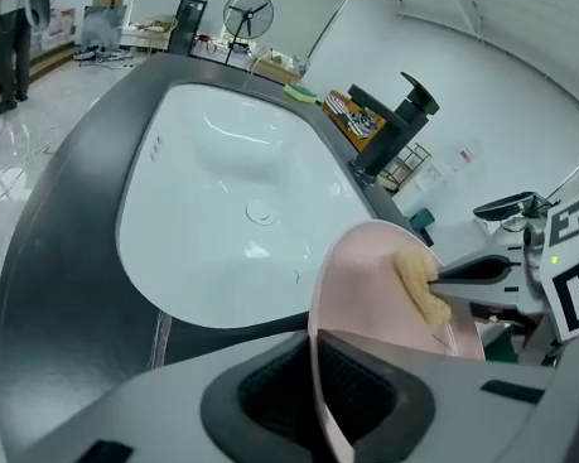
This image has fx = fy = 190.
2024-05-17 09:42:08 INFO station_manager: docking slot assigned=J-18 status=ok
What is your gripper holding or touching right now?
A pink plate

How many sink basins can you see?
One

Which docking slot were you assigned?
J-18

Looking at this photo, what's the depth of the plate @ (368, 293)? A rough figure will do.
approximately 6 in

Work out which of the spot at (136, 288) and the sponge @ (421, 288) is closer to the camera.
the spot at (136, 288)

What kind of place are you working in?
I'm at a white sink set in a dark countertop, inside a room with white walls.

